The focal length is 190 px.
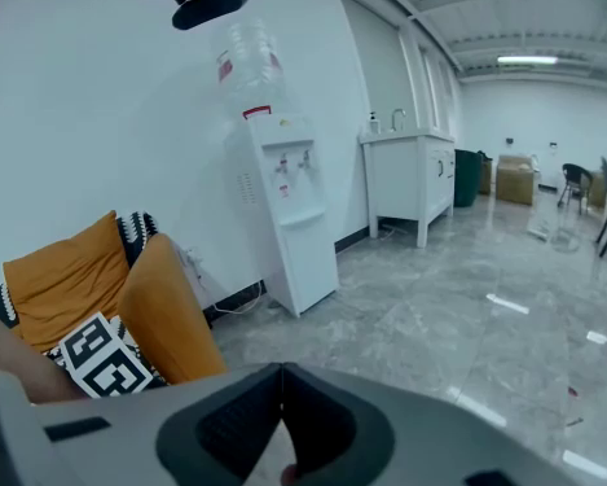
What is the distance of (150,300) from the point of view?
207 mm

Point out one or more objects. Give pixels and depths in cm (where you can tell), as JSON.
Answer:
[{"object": "white cabinet", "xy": [413, 183], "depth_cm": 121.5}, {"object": "water dispenser", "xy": [284, 215]}]

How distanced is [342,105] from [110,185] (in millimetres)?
1410

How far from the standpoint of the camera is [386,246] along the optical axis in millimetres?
1397

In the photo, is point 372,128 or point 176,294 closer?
point 176,294

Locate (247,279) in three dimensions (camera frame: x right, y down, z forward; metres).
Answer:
(-0.298, 0.193, 1.002)

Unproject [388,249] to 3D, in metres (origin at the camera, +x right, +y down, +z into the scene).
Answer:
(0.613, 0.039, 1.358)

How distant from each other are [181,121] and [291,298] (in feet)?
2.975

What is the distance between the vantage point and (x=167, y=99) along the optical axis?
617 millimetres

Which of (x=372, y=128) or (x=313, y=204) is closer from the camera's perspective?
(x=313, y=204)

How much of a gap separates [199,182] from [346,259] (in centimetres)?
99.4

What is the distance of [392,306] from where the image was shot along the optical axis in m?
0.829

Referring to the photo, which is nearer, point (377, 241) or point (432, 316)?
point (432, 316)

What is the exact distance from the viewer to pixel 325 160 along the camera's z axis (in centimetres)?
122.2

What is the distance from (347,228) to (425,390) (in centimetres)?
115.0

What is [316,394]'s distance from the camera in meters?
0.068

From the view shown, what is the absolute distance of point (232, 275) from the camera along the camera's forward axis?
943mm

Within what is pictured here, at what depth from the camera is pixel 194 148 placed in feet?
2.409
